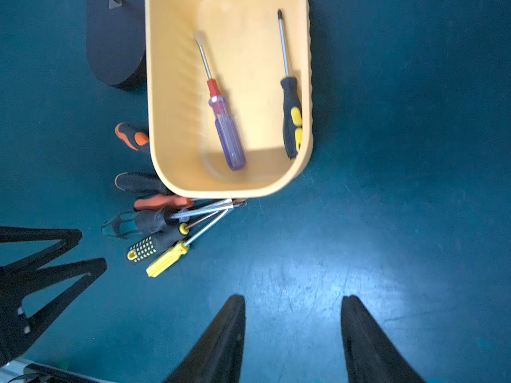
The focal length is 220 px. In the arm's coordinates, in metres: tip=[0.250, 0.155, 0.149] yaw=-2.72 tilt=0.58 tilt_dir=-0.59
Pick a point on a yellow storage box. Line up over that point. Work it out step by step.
Yellow storage box: at (237, 22)
Spot straight below the gripper: (328, 240)
Offset right in the picture ≈ -0.109 m
Offset up in the picture ≈ 0.240 m
Picture right, in the arm's axes = (cos(yaw), sin(yaw)) = (cos(-2.72), sin(-2.72)) = (-0.912, -0.409)
Picture up, in the arm's axes = (-sin(yaw), cos(yaw)) = (0.409, -0.912)
Move = offset right × picture right + offset up × picture up = -0.109 × (-0.912, -0.409) + 0.240 × (0.409, -0.912) = (0.198, -0.174) m
Goal = tip + move = (0.250, 0.155) + (0.198, -0.174) = (0.448, -0.019) m
Length of the move = √(0.198² + (-0.174)²) = 0.264 m
Lined up before moving (within 0.02 m)? 0.264 ≥ 0.02, so no
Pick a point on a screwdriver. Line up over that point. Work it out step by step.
Screwdriver: at (224, 123)
Spot straight below the gripper: (328, 240)
Offset right in the picture ≈ -0.116 m
Offset up in the picture ≈ 0.121 m
Picture right, in the arm's axes = (cos(yaw), sin(yaw)) = (cos(-2.72), sin(-2.72)) = (-0.912, -0.409)
Picture up, in the arm's axes = (-sin(yaw), cos(yaw)) = (0.409, -0.912)
Move = offset right × picture right + offset up × picture up = -0.116 × (-0.912, -0.409) + 0.121 × (0.409, -0.912) = (0.155, -0.063) m
Goal = tip + move = (0.250, 0.155) + (0.155, -0.063) = (0.405, 0.092) m
Length of the move = √(0.155² + (-0.063)²) = 0.167 m
Lined up before moving (within 0.02 m)? 0.167 ≥ 0.02, so no
